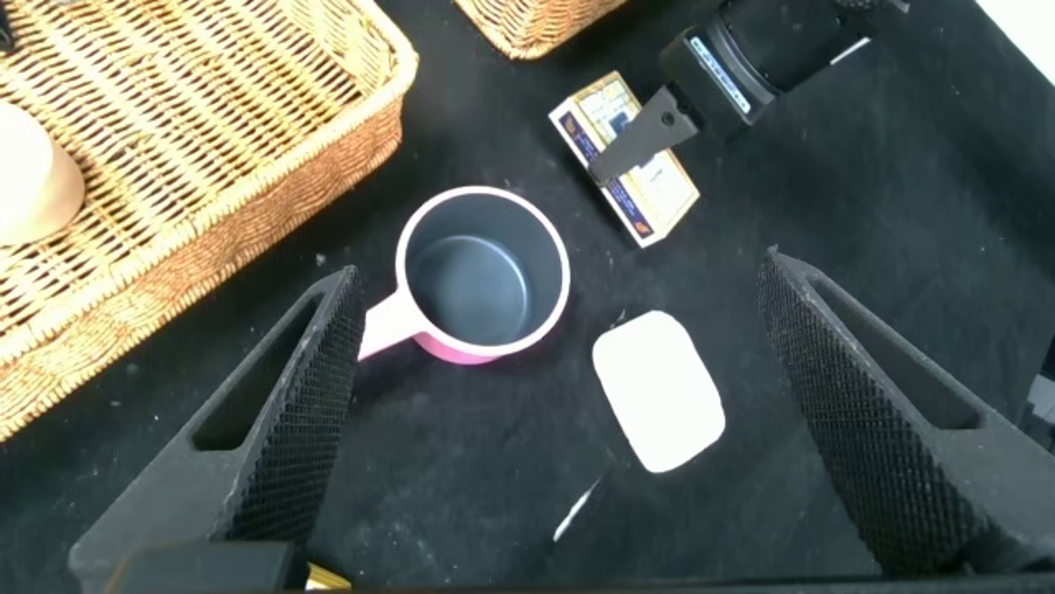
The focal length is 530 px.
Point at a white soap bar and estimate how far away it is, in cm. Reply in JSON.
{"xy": [660, 391], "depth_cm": 30.6}
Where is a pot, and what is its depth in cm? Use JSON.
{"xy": [485, 278], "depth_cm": 31.1}
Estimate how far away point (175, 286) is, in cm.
24.0
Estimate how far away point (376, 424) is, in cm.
27.7
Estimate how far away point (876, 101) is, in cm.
46.8
